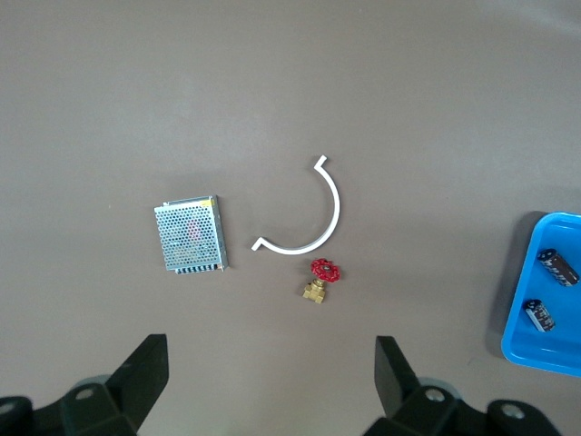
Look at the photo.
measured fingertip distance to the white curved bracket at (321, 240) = 0.436 metres.
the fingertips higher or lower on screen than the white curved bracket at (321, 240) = Lower.
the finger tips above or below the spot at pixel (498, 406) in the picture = Above.
